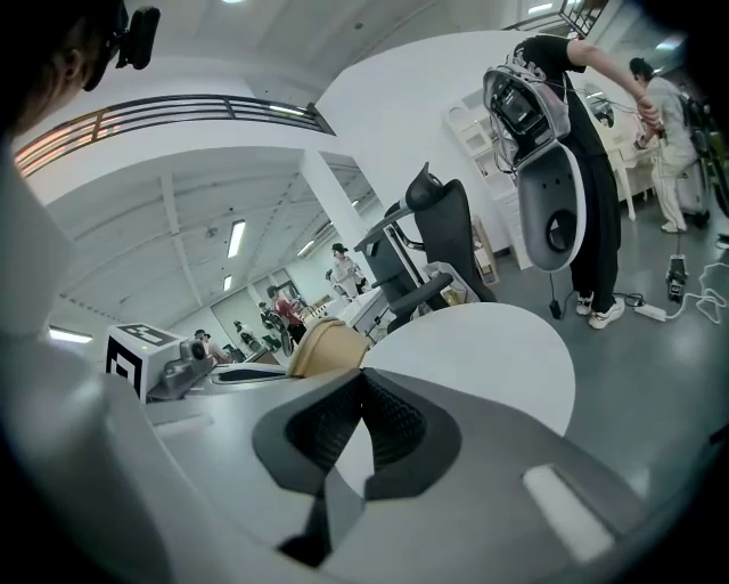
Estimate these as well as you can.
* **the surface at (x=452, y=252) or the surface at (x=367, y=218) farther away:** surface at (x=367, y=218)
* **nearest to cam (the surface at (x=451, y=285)|the surface at (x=219, y=367)):** surface at (x=219, y=367)
* **less depth (the surface at (x=406, y=277) vs the surface at (x=370, y=204)):** surface at (x=406, y=277)
* **the surface at (x=490, y=219) depth estimate (mm):** 1777
